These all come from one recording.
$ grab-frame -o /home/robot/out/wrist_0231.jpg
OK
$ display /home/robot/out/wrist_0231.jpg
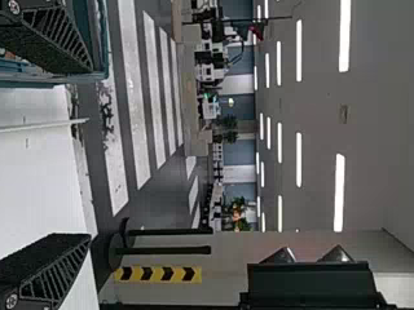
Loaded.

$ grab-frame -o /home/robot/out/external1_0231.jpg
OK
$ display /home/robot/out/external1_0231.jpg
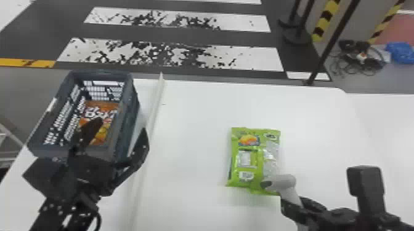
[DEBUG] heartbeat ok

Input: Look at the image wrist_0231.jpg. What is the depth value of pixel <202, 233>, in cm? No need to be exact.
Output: The camera depth at pixel <202, 233> is 279 cm.
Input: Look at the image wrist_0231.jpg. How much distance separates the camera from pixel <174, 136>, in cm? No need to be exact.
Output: In camera coordinates, pixel <174, 136> has a depth of 544 cm.
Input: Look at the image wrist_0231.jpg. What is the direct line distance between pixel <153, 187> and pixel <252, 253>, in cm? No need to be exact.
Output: As the crow flies, pixel <153, 187> to pixel <252, 253> is 174 cm.
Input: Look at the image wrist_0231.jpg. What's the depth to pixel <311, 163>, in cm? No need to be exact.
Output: The camera sees pixel <311, 163> at a depth of 554 cm.
